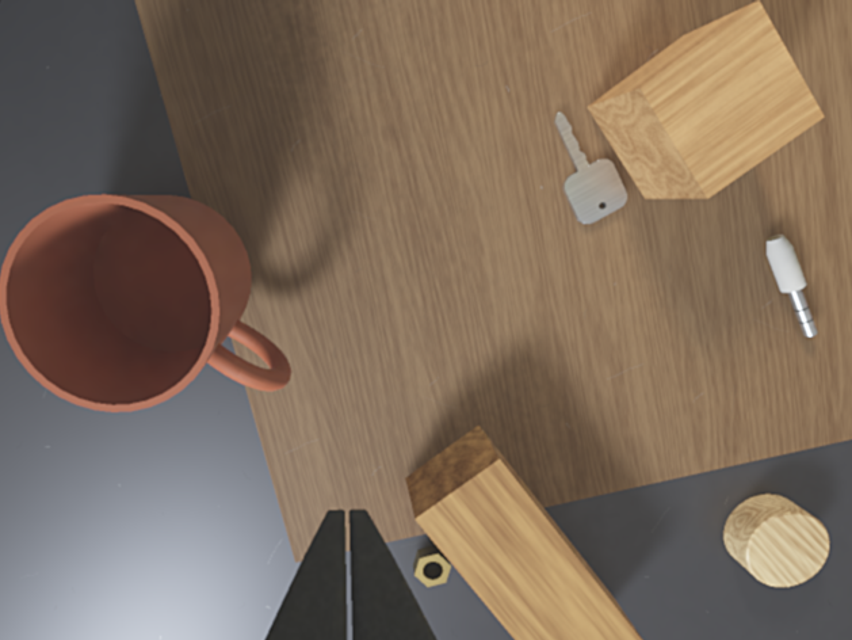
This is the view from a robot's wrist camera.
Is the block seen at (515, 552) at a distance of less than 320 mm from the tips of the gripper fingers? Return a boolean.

true

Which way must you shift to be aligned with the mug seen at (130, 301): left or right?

left

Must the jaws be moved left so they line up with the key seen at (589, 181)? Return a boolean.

false

